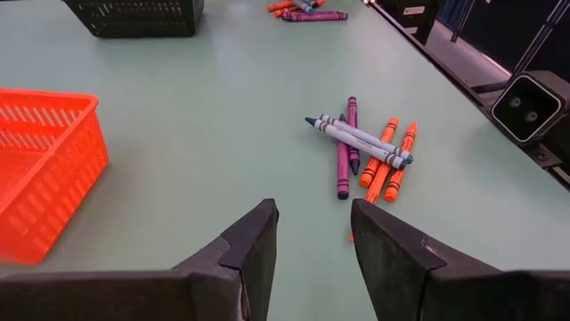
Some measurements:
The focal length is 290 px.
Relative to the gripper, which way, left or right in the camera view, is the orange crayon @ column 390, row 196's sideways misalignment? -> right
To put the orange basket @ column 54, row 157 dead centre, is aiming the camera a bit more to the right the correct fix? -> no
